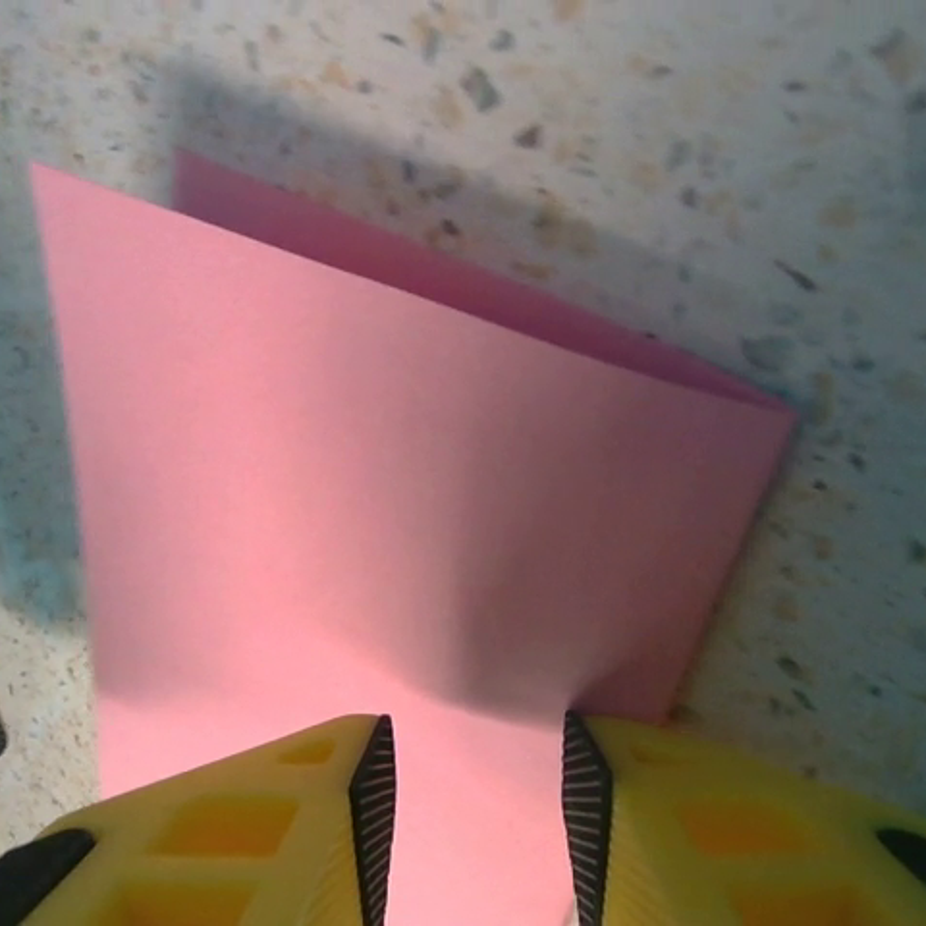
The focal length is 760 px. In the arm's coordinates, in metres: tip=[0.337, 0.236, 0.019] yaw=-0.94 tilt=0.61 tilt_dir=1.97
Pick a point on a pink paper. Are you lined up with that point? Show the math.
Pink paper: at (363, 496)
Spot straight below the gripper: (512, 718)
Gap right in the image ≈ -0.023 m
Gap up in the image ≈ 0.027 m
Image right, in the arm's axes = (cos(yaw), sin(yaw)) = (cos(-0.94), sin(-0.94)) = (0.590, -0.808)
Image up, in the arm's axes = (-sin(yaw), cos(yaw)) = (0.808, 0.590)
Move = gap right * image right + gap up * image up = -0.023 * (0.590, -0.808) + 0.027 * (0.808, 0.590) = (0.008, 0.035) m
Target = tip + move = (0.337, 0.236) + (0.008, 0.035) = (0.345, 0.271) m
Distance to move = sqrt(0.008^2 + 0.035^2) = 0.036 m
Lined up (within 0.02 m)? 0.036 >= 0.02, so no
